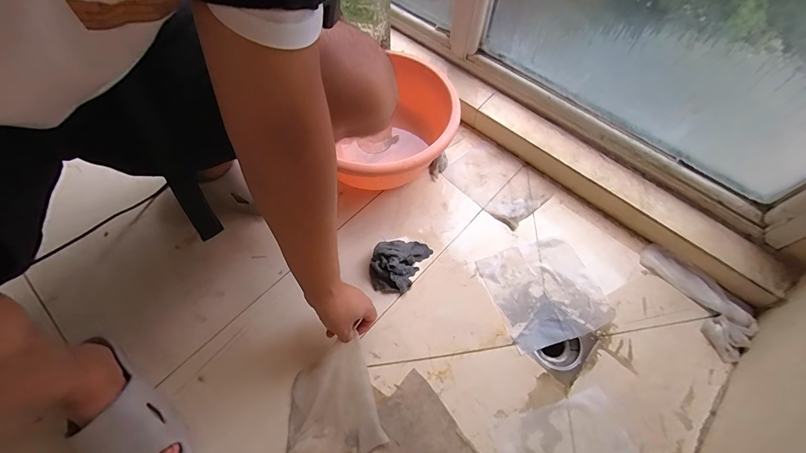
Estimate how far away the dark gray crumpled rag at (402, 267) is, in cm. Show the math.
Endpoints: (372, 253), (433, 253)
Real size ≈ 10.5 cm
Size in the image = 433 - 372 = 61 px
Focal length ≈ 360 px
Depth = focal length * real size / size in the image = 360 * 10.5 / 61 = 62.0 cm
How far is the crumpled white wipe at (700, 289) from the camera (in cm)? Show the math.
Endpoints: (650, 244), (742, 353)
Real size ≈ 23.8 cm
Size in the image = sqrt((742 - 650)^2 + (353 - 244)^2) = 143 px
Depth = focal length * real size / size in the image = 360 * 23.8 / 143 = 59.9 cm
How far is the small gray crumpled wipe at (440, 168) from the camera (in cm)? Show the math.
Endpoints: (447, 156), (430, 175)
Real size ≈ 5.2 cm
Size in the image = sqrt((447 - 430)^2 + (175 - 156)^2) = 25 px
Depth = focal length * real size / size in the image = 360 * 5.2 / 25 = 74.9 cm
